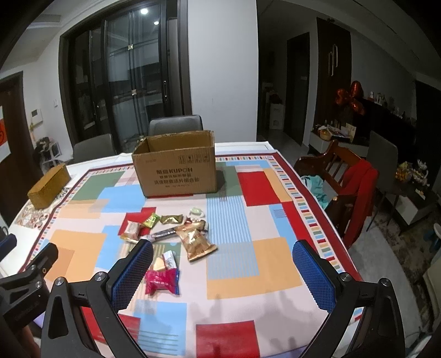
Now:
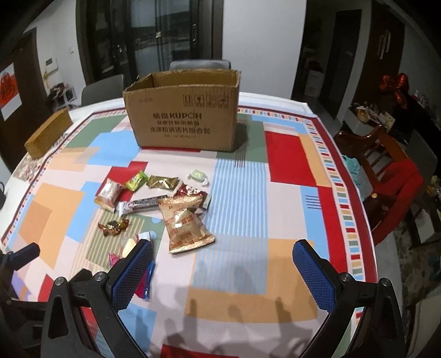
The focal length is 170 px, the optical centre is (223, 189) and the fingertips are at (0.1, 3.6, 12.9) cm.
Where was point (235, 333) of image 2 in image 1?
[246, 305]
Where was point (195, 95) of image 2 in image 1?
[187, 155]
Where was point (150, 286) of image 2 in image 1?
[178, 285]
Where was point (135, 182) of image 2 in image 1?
[151, 221]
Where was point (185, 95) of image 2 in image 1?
[180, 156]
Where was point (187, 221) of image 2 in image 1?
[197, 236]
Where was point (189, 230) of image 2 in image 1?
[200, 242]
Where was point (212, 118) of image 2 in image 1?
[200, 170]
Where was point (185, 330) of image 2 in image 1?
[209, 310]
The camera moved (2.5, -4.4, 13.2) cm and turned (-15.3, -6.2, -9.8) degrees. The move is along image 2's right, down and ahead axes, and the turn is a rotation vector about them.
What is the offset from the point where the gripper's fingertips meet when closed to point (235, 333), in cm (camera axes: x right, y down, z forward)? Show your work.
In image 1: (246, 305)
Lens distortion: too large to triangulate
Depth ≈ 15.6 cm
Right of the camera ≈ 1.6 cm
Down from the camera ≈ 18.2 cm
From the fingertips = (right, down, depth) - fingertips = (1.6, 18.2, 15.6) - (0.1, 3.6, 12.9) = (1.5, 14.6, 2.7) cm
Is that point where the fingertips would close? no
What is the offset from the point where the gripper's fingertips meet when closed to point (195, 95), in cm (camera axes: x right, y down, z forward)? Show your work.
In image 1: (187, 155)
Lens distortion: too large to triangulate
Depth ≈ 26.0 cm
Right of the camera ≈ -4.7 cm
Down from the camera ≈ -16.2 cm
From the fingertips = (right, down, depth) - fingertips = (-4.7, -16.2, 26.0) - (0.1, 3.6, 12.9) = (-4.8, -19.8, 13.1) cm
Is that point where the fingertips would close? no
